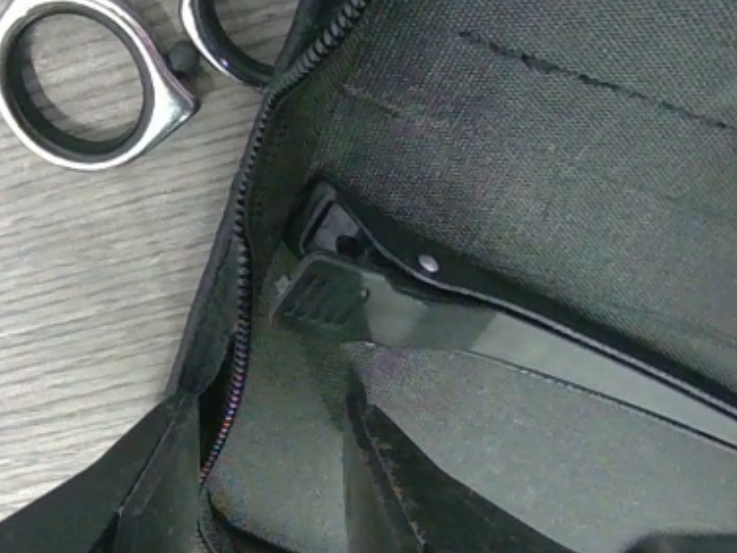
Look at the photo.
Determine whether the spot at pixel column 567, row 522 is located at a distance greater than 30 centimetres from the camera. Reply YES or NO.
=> NO
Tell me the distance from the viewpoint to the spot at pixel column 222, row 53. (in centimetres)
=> 12.0 centimetres
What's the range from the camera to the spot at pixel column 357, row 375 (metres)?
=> 0.152 metres
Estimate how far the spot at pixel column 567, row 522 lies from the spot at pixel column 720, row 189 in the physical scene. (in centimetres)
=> 7.7 centimetres
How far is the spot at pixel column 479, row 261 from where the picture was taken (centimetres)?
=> 14.1 centimetres
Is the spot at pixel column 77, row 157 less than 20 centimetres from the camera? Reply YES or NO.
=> YES
